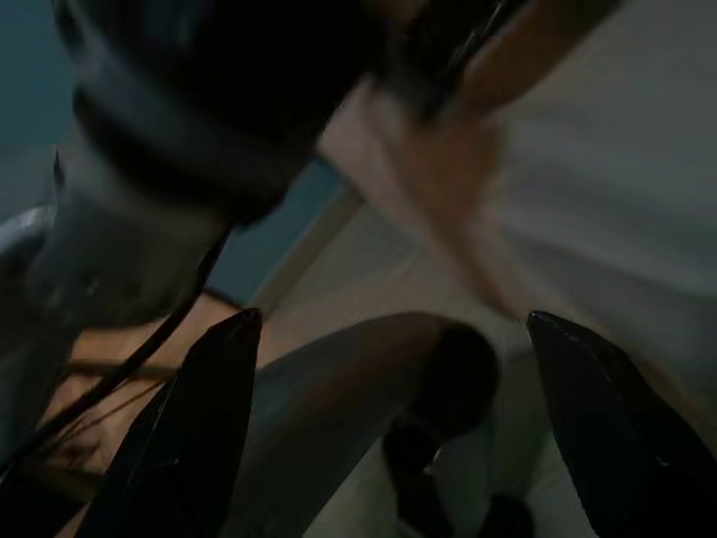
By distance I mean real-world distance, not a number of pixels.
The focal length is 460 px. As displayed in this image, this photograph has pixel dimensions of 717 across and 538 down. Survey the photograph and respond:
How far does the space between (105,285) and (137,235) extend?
0.088ft

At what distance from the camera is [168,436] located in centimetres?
6.8

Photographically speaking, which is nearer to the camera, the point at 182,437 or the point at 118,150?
the point at 182,437

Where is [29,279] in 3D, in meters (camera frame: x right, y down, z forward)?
(-0.107, 0.005, 0.148)

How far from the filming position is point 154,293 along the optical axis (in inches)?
5.99

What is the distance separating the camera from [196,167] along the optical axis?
11.3 cm

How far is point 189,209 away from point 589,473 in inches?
4.35

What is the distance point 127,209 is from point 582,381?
4.68 inches

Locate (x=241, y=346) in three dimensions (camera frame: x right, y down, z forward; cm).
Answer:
(-2.5, 1.8, 9.6)

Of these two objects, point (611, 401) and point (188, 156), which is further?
point (188, 156)

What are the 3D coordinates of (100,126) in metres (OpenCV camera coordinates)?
(-0.062, -0.033, 0.109)

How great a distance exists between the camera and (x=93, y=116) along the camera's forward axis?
106 millimetres

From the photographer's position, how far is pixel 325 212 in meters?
0.960

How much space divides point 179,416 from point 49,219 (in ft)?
0.320

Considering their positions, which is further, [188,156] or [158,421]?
[188,156]

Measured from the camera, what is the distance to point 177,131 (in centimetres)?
10.6

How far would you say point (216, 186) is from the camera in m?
0.119

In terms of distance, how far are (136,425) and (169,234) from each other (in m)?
0.071

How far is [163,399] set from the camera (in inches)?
2.97

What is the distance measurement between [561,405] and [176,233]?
109mm

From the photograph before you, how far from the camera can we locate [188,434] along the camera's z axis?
0.226 ft
